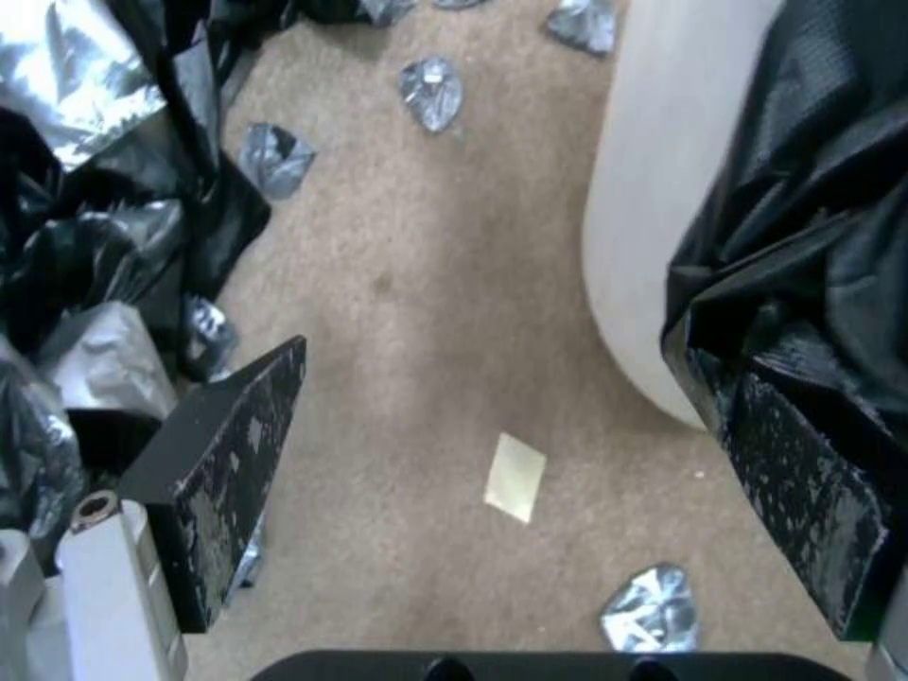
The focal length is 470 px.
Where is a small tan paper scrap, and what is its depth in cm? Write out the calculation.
Location: (515, 463)
Endpoints: (489, 471), (539, 485)
Apparent span = sqrt((539 - 489)^2 + (485 - 471)^2) = 52 px
Real span: about 3.7 cm
Depth = focal length * real span / apparent span = 470 * 3.7 / 52 = 33.4 cm
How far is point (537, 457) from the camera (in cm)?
34.2
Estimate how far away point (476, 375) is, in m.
0.359
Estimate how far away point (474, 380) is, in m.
0.359
